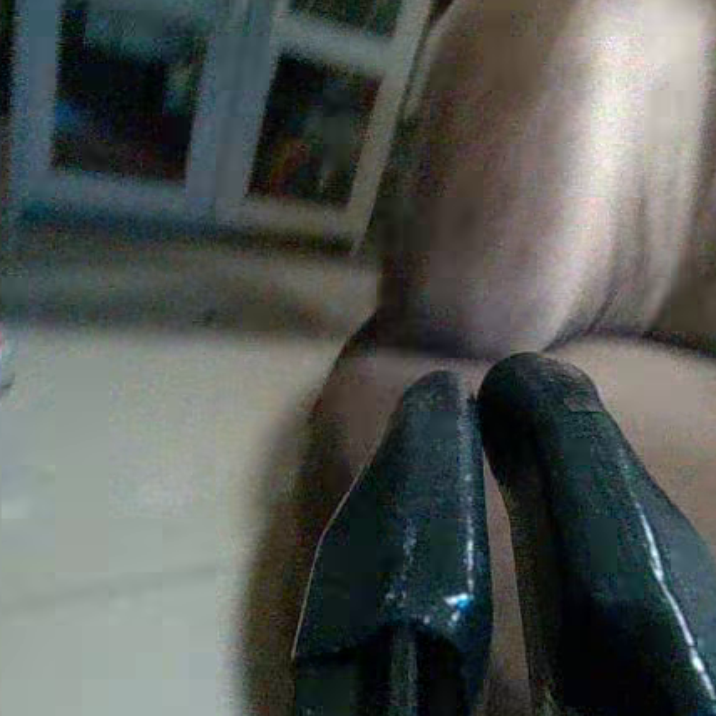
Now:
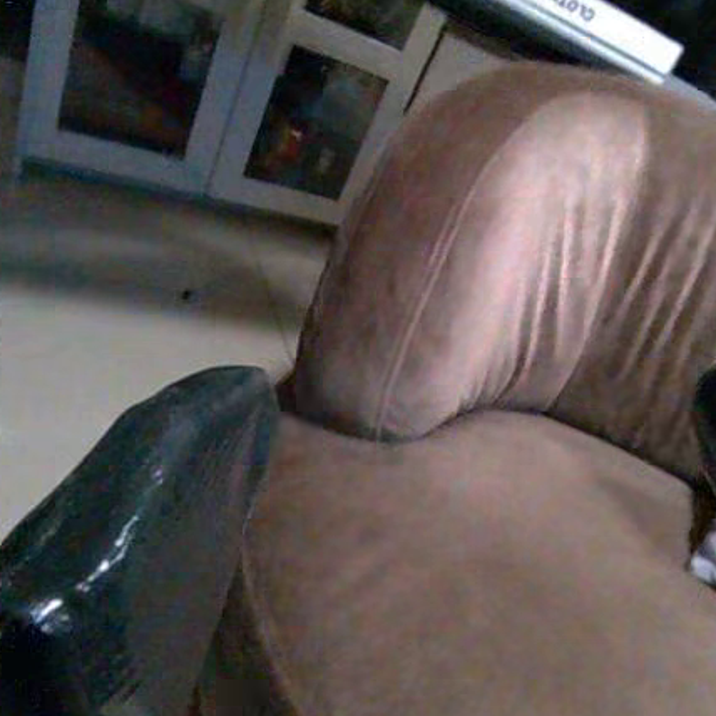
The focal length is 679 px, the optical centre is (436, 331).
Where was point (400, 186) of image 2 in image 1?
[480, 46]
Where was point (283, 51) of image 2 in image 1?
[272, 59]
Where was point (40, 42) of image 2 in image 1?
[23, 80]
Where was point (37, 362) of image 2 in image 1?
[64, 397]
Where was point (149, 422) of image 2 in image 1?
on the gripper
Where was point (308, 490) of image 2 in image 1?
hidden
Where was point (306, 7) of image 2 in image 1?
[291, 11]
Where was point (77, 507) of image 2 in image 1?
on the gripper
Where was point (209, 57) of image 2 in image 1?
[198, 76]
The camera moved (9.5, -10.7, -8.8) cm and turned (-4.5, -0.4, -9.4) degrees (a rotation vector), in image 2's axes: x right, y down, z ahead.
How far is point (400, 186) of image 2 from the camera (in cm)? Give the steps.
Match in image 1: (480, 46)
Lens distortion: small
With the camera's turn undone = (480, 46) rotated by (4.5, 0.4, 9.4) degrees = (539, -7)
Parallax in y = -7 − 186 = -193 px
Pixels from centre = -7 − 331 = -338 px
Depth = (focal length × move down − pixels from centre × move ahead) ÷ parallax = (679 × (-10.7) − (-338) × (-8.8)) ÷ (-193) = (-7265.3 − 2974.4) ÷ (-193) = -10239.7 ÷ (-193) = 53.1 cm
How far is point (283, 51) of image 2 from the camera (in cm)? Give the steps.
Match in image 1: (272, 59)
Lens distortion: small
With the camera's turn undone = (272, 59) rotated by (4.5, 0.4, 9.4) degrees = (324, -28)
Parallax in y = -28 − 51 = -79 px
Pixels from centre = -28 − 331 = -359 px
Depth = (focal length × move down − pixels from centre × move ahead) ÷ parallax = (679 × (-10.7) − (-359) × (-8.8)) ÷ (-79) = (-7265.3 − 3159.2) ÷ (-79) = -10424.5 ÷ (-79) = 132.0 cm
